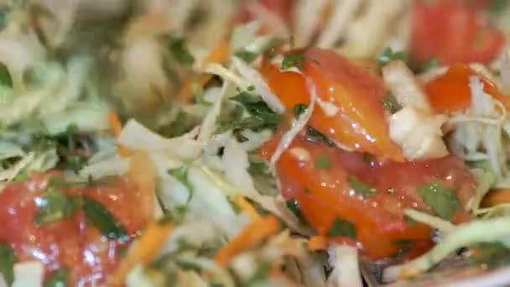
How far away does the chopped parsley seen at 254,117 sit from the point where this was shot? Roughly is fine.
Roughly 8 in.
